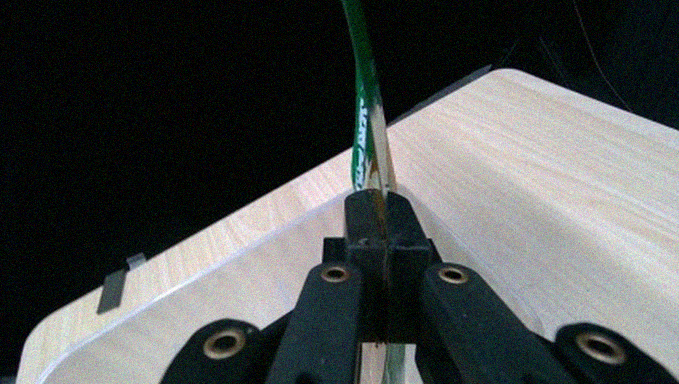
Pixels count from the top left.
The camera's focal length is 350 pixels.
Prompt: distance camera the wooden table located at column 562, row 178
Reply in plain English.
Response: About 30.1 centimeters from the camera.

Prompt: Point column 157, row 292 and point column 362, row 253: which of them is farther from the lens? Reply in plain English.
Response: Point column 157, row 292 is the farther one.

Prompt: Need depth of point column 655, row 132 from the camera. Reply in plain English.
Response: It's 30.8 centimeters away.

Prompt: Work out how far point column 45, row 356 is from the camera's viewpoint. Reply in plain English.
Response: That's 31.1 centimeters.

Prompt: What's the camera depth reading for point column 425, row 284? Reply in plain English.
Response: Depth: 6.9 centimeters.

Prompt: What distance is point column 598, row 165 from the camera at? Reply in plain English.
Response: Somewhere near 30.0 centimeters.

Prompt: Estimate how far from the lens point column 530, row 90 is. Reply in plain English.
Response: It's about 39.3 centimeters away.

